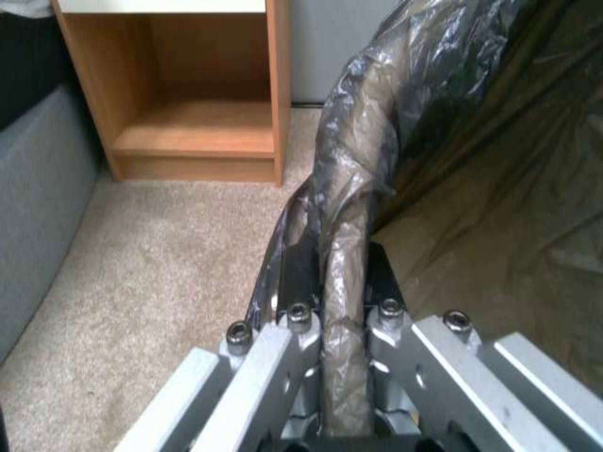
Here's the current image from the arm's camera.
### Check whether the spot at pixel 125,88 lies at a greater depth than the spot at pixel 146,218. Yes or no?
Yes

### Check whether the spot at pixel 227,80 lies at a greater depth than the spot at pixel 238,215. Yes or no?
Yes

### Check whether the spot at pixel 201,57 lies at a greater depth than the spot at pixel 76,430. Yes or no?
Yes

